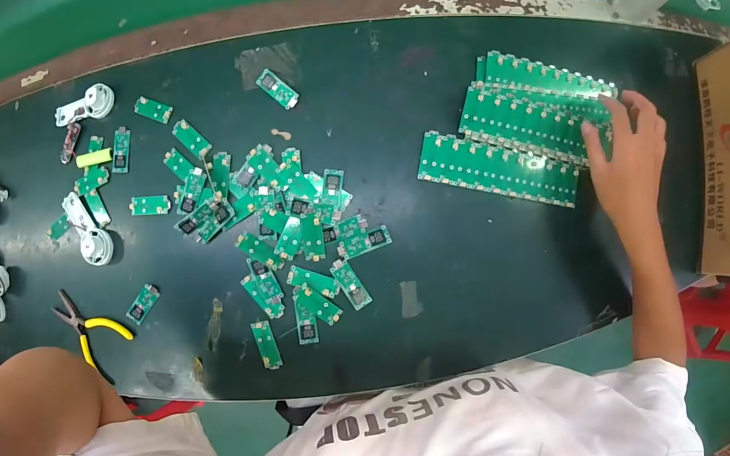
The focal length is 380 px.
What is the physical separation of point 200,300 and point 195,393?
0.111m

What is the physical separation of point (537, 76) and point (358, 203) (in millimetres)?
247

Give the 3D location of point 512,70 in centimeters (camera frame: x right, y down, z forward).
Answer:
(16.4, -17.0, 36.8)

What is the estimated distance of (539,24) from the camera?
15.01 inches

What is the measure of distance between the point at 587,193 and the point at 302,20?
1.255ft

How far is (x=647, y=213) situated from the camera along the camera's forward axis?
0.959 feet

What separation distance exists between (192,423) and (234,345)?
0.326ft

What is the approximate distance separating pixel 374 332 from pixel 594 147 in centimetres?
29.1

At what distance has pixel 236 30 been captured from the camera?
14.43 inches

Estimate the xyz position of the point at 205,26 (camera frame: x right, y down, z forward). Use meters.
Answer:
(-0.187, -0.225, 0.362)

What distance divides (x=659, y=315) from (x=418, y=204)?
0.967 ft

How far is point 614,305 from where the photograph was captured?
38.3 cm

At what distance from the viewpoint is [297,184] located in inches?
14.29

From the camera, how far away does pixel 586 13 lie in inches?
15.09

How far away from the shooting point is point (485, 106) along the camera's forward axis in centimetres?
35.6

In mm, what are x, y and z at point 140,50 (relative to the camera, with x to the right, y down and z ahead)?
(-275, -202, 359)

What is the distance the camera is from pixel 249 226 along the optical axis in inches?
14.25

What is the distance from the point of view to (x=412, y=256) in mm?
372
